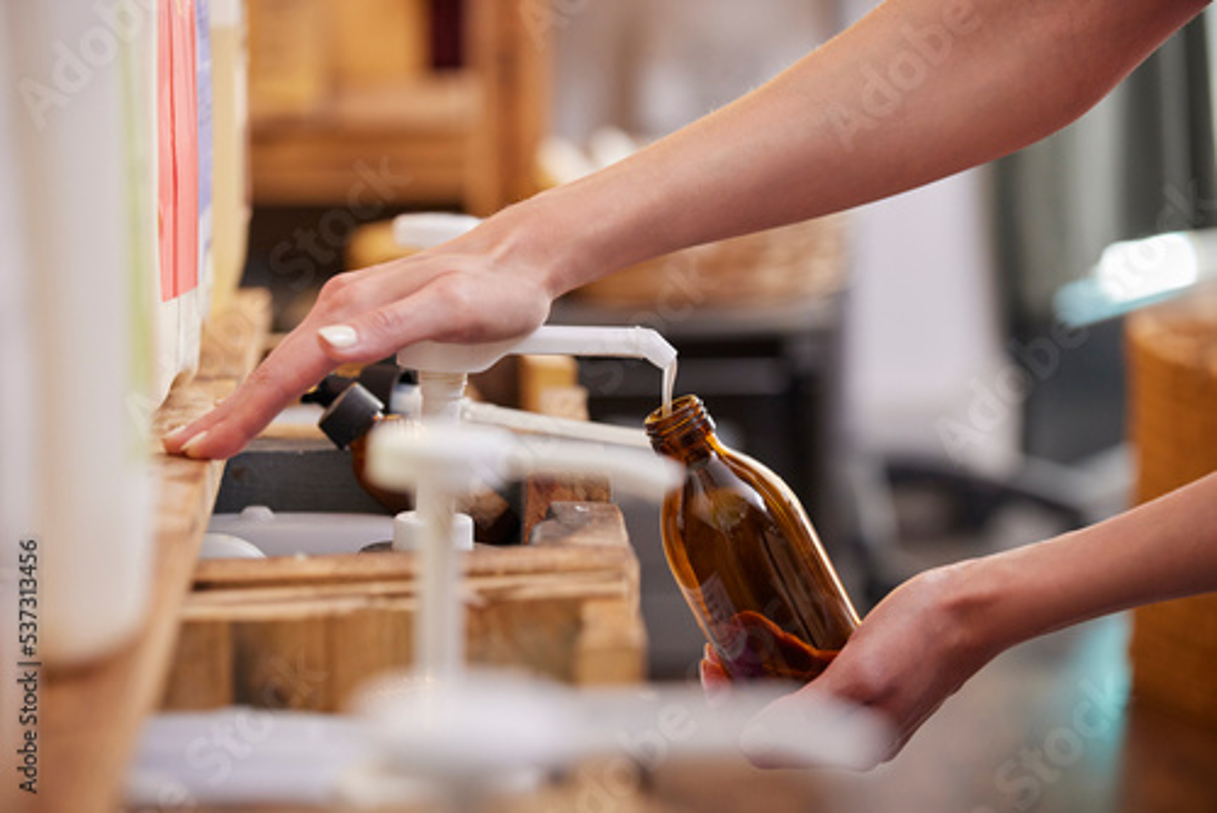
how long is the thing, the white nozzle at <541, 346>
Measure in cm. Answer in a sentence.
My estimate is 14.7 cm.

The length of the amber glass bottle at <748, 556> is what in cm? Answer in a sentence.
It's 16.8 cm long.

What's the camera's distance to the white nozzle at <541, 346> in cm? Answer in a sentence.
It's about 116.9 cm away.

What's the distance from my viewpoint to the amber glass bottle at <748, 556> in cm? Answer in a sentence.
The camera is 119.8 cm from the amber glass bottle at <748, 556>.

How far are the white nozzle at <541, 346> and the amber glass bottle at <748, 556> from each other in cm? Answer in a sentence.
It comes to 16.3 cm.

